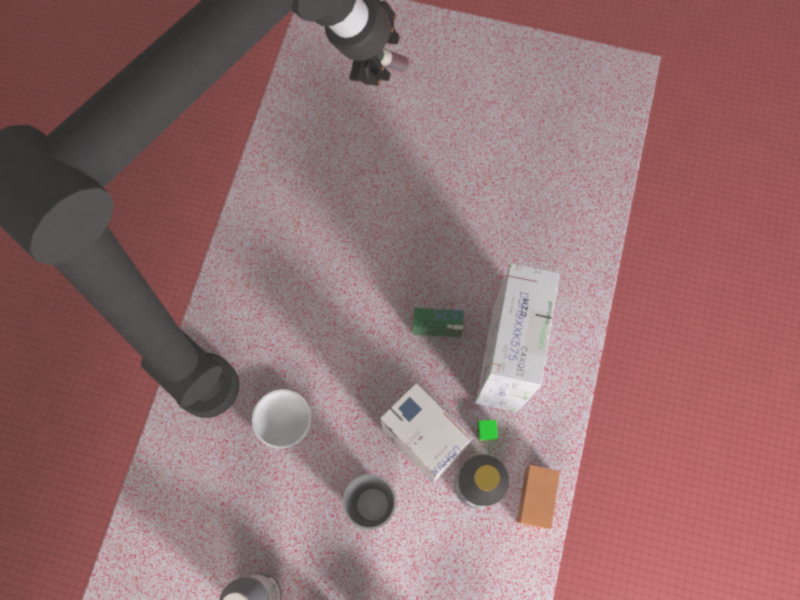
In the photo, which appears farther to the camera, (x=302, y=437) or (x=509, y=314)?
(x=302, y=437)

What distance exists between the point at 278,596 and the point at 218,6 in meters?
0.747

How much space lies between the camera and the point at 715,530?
6.228 ft

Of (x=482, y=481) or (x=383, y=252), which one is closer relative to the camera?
(x=482, y=481)

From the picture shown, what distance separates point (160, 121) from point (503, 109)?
78.0 centimetres

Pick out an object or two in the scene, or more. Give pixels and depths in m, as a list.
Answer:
- box (518, 338): 0.938 m
- block (487, 430): 1.092 m

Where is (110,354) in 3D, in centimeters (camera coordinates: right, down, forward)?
(-75.6, 14.2, 203.8)

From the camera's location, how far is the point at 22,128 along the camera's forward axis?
0.551 metres

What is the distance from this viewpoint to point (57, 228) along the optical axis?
0.539 meters

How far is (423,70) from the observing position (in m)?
1.288

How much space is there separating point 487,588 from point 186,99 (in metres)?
0.764

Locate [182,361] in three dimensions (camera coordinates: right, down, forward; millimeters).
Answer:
(-256, 72, 917)

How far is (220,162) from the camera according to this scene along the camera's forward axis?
2.195 m

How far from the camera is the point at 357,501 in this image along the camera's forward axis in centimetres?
108.4

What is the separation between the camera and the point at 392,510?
996 millimetres

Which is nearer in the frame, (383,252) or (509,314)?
(509,314)

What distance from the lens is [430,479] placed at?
3.520 feet

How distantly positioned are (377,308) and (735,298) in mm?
1286
